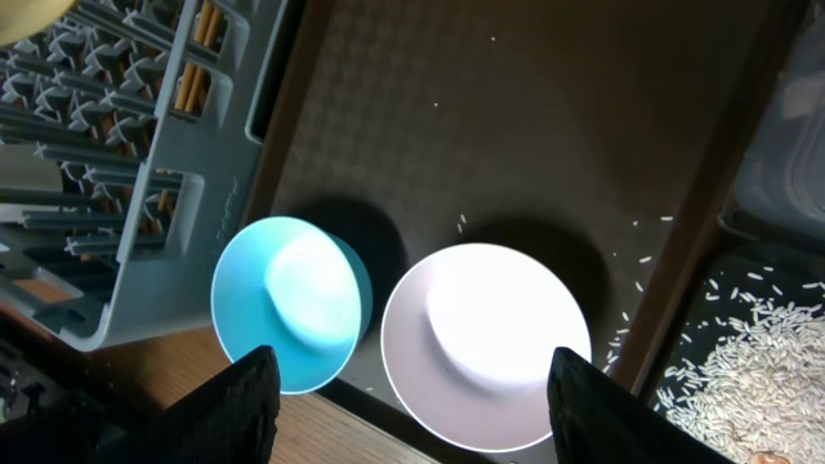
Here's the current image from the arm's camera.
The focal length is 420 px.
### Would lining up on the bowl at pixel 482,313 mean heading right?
Yes.

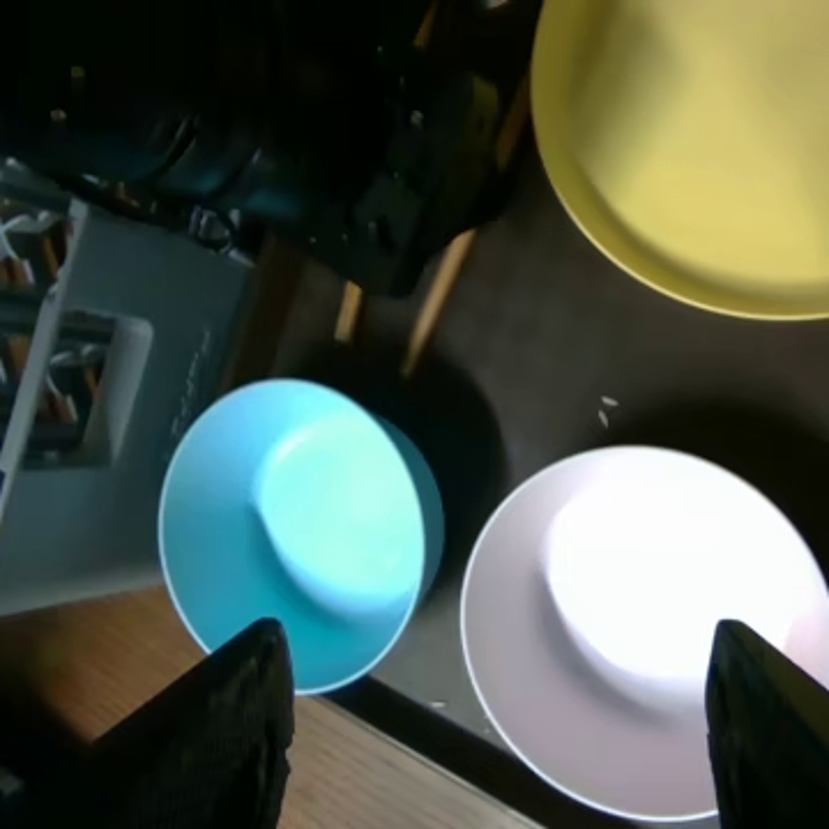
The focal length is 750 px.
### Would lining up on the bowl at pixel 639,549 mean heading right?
Yes.

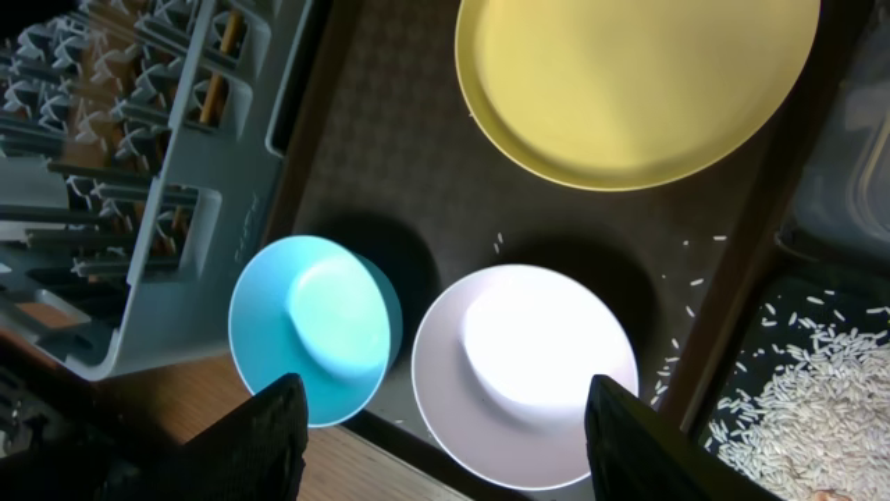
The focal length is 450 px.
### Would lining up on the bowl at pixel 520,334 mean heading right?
Yes.

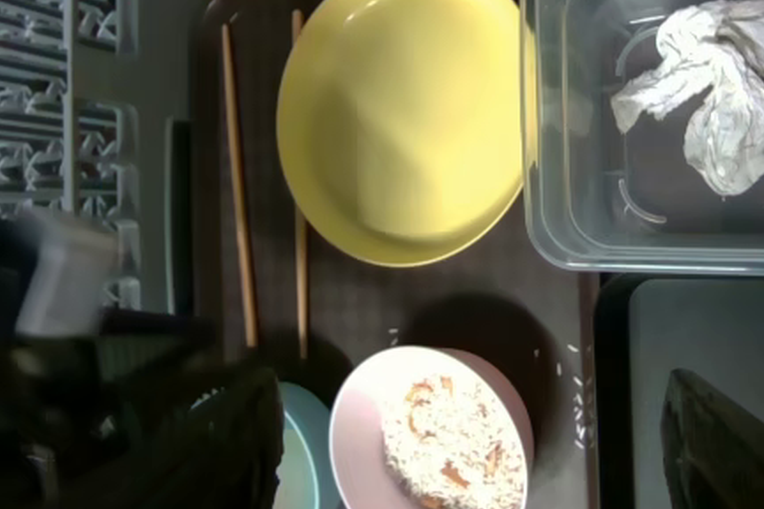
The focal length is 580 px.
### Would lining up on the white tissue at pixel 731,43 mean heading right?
Yes.

